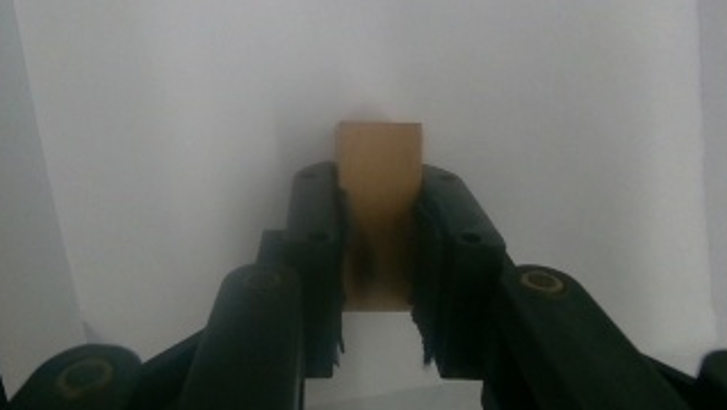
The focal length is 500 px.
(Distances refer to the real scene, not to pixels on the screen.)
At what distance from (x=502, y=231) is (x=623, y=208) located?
31mm

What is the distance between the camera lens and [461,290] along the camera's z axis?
0.077 meters

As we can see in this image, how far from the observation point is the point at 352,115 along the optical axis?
0.111m

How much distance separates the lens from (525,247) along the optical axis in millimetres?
122

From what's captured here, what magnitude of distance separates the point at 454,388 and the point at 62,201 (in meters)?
0.102

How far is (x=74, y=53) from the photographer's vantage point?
10.1 centimetres

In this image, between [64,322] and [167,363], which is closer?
[167,363]

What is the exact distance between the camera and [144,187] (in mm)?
107

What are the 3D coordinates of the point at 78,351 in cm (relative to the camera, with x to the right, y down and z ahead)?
(-3.6, 1.9, 6.1)

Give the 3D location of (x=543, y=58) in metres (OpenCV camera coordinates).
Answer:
(0.041, -0.034, 0.115)

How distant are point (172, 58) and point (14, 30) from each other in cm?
3.3

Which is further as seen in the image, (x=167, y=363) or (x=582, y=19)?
(x=582, y=19)

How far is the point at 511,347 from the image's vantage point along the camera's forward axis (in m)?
0.069

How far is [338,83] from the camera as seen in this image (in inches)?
4.31

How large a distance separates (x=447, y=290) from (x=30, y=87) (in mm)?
95

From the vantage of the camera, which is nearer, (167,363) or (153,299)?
(167,363)

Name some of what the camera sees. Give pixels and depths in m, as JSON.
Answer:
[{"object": "wooden block", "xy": [377, 176], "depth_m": 0.090}]

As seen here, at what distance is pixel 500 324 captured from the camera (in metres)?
0.073
